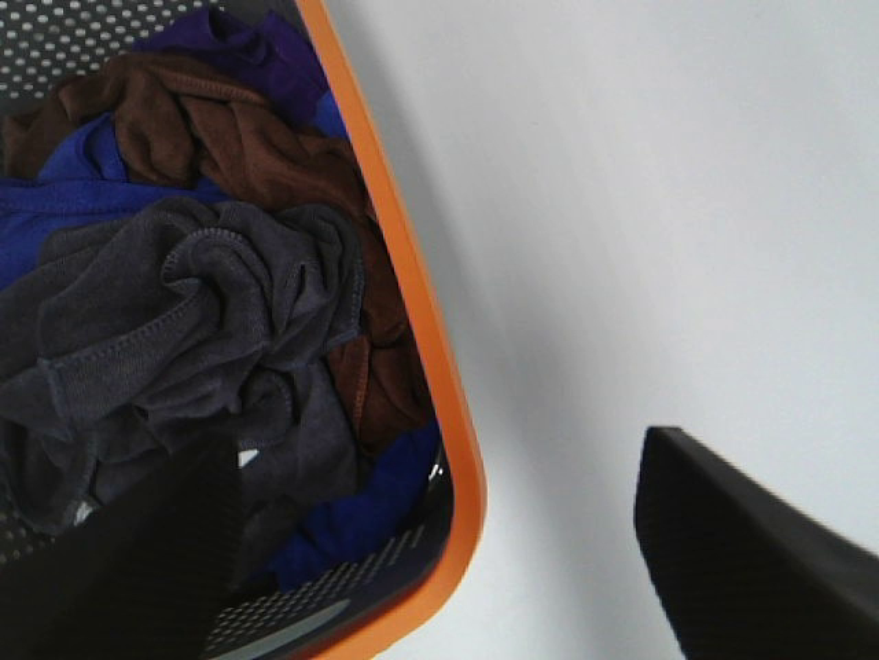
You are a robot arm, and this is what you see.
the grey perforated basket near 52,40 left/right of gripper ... left
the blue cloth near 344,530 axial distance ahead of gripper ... 199 mm
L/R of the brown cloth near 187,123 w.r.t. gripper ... left
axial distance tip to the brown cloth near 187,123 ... 314 mm
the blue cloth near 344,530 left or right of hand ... left
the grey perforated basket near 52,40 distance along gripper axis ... 343 mm
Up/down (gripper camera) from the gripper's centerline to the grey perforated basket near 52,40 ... up
